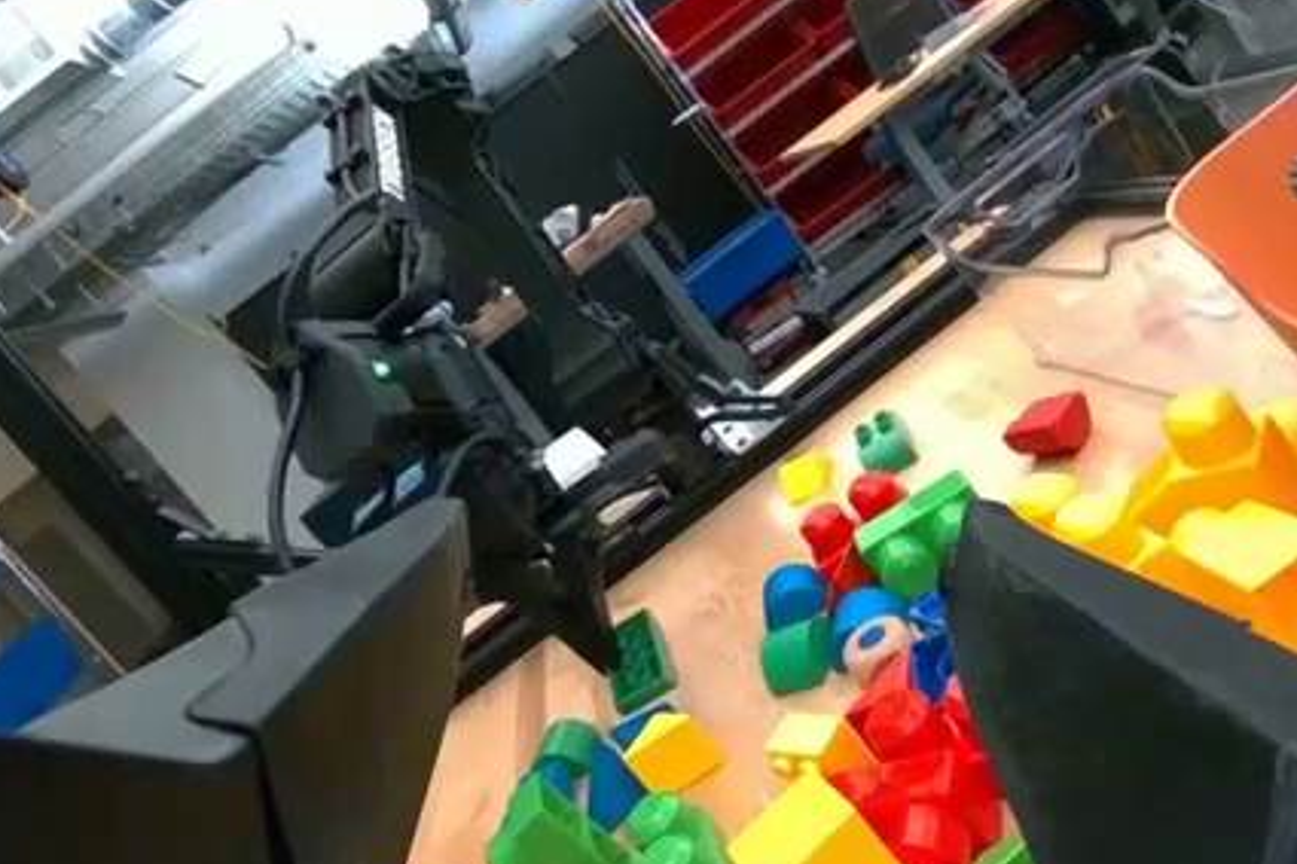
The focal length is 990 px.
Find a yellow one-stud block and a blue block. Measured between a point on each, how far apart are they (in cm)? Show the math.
Yellow one-stud block: pixel (672, 755), depth ≈ 47.3 cm
Blue block: pixel (794, 587), depth ≈ 51.1 cm
Gap across the image ≈ 9.7 cm
Depth gap = 51.1 - 47.3 = 3.8 cm
Distance = √(gap across the image² + depth gap²) = √(9.7² + 3.8²) = 10.4 cm
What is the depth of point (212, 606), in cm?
76.0
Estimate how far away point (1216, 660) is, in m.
0.07
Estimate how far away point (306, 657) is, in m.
0.07
